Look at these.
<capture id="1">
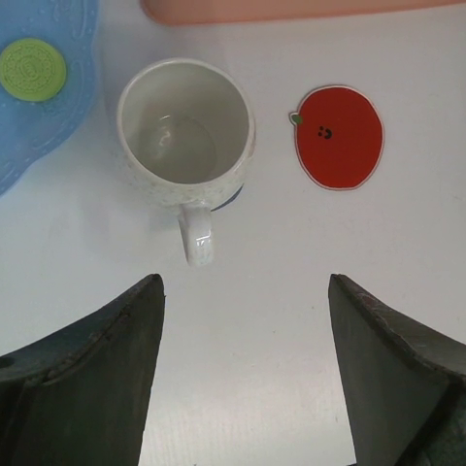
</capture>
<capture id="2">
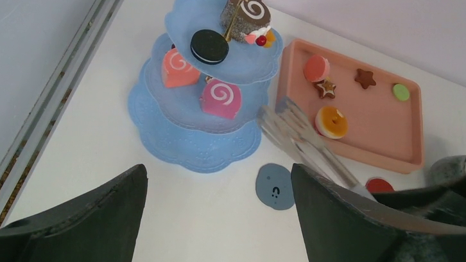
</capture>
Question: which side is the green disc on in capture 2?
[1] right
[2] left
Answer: [1]

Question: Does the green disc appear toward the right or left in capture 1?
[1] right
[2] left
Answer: [2]

